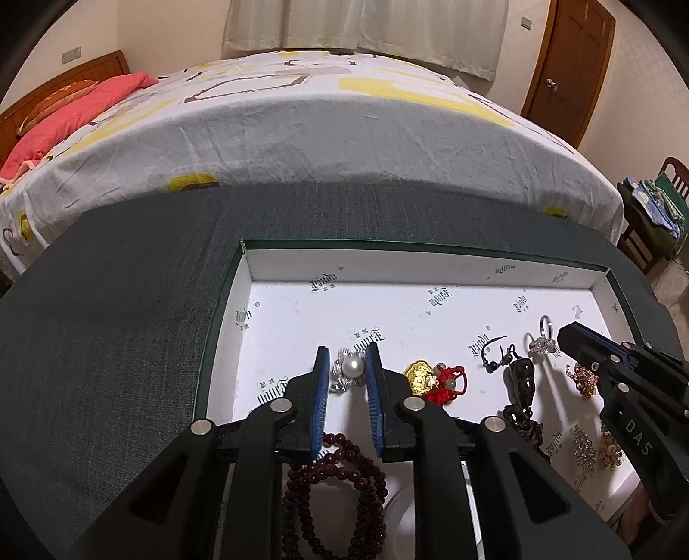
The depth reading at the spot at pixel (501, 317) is 16.4 cm.
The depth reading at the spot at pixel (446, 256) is 15.7 cm.
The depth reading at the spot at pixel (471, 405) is 12.7 cm.
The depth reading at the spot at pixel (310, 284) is 16.7 cm.
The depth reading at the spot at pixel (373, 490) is 8.6 cm.
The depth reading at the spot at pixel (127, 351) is 13.1 cm.
